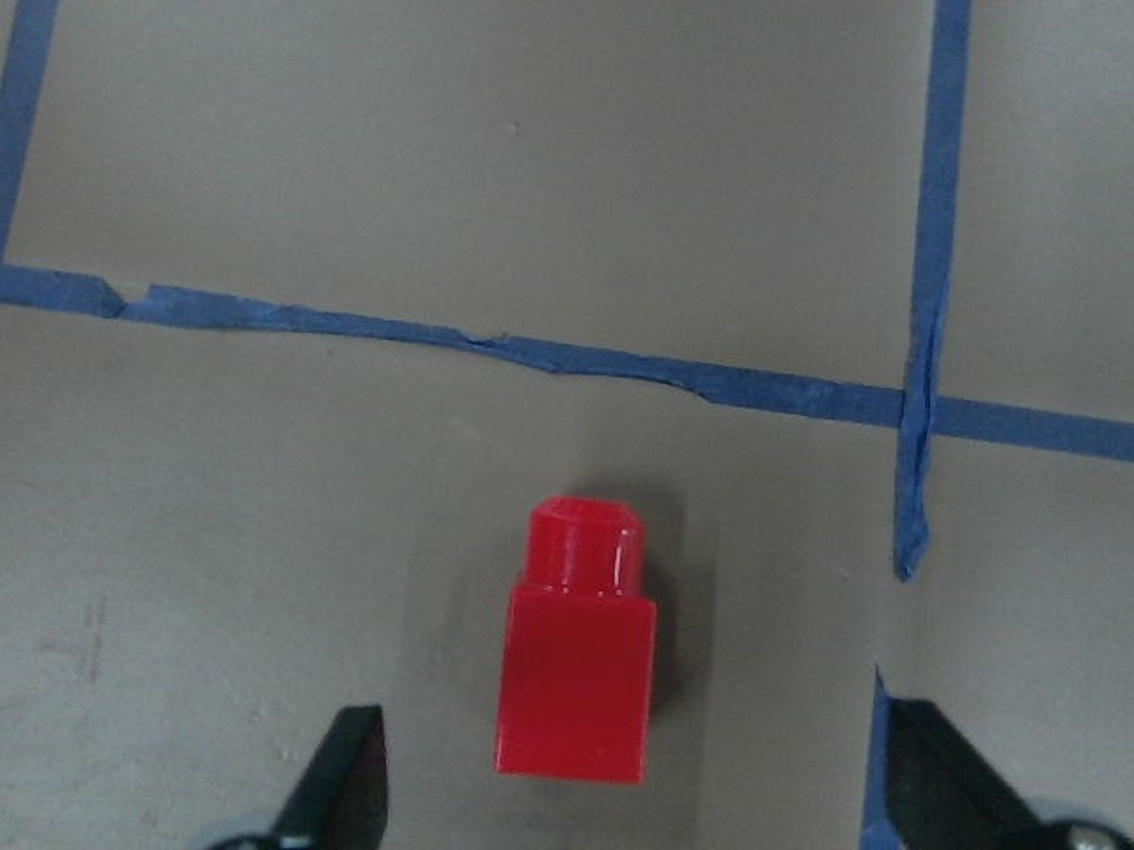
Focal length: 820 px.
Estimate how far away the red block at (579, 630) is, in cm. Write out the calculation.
True size: about 5.8 cm
Endpoints: (568, 778), (589, 499)
Apparent size = sqrt((589 - 568)^2 + (778 - 499)^2) = 280 px
Depth = focal length * true size / apparent size = 820 * 5.8 / 280 = 17.0 cm
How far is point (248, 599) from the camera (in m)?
0.20
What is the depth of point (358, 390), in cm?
20.5
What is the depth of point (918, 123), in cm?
21.7
